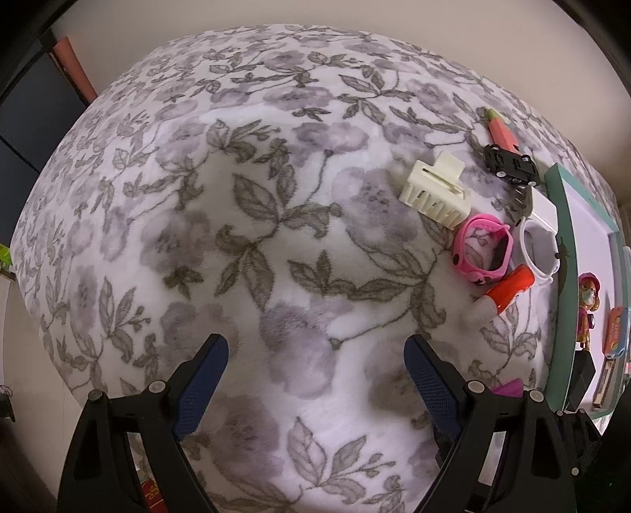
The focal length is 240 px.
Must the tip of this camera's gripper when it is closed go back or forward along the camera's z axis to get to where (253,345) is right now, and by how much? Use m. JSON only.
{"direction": "forward", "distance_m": 0.021}

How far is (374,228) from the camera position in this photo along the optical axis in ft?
0.561

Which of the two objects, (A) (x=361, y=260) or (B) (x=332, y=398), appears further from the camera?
(A) (x=361, y=260)

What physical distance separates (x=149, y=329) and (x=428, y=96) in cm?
38.0

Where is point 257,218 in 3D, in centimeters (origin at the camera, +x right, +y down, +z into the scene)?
(-4.3, -3.9, 17.5)

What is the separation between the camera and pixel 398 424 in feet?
0.443

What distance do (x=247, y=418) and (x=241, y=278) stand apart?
9.8 centimetres

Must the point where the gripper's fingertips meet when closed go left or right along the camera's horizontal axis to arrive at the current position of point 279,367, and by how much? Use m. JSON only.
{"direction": "left", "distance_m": 0.022}

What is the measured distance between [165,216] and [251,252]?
3.65 inches

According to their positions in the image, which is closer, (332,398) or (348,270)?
(332,398)

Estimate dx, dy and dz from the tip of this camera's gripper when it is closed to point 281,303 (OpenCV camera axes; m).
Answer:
(-0.022, -0.013, 0.028)

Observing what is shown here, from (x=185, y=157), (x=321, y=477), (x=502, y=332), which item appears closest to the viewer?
(x=321, y=477)

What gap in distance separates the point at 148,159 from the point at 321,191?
19.9 cm

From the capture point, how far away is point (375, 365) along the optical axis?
147 mm

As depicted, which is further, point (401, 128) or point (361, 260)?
point (401, 128)

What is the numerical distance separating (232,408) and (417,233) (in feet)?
0.602

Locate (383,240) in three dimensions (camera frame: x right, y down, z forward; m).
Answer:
(0.049, -0.022, 0.168)

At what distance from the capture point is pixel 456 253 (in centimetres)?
15.7

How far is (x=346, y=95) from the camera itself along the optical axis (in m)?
0.214

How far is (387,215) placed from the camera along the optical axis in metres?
0.174

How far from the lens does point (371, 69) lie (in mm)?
231

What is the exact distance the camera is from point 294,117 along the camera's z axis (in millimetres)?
204

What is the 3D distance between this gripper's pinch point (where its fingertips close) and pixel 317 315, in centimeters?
2.6

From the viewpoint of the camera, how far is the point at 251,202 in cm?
17.8

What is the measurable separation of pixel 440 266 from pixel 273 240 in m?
0.123

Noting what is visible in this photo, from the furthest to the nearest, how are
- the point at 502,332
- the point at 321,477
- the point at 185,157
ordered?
1. the point at 185,157
2. the point at 502,332
3. the point at 321,477

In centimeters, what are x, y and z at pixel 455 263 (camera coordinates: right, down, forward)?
(10.3, -0.6, 15.7)
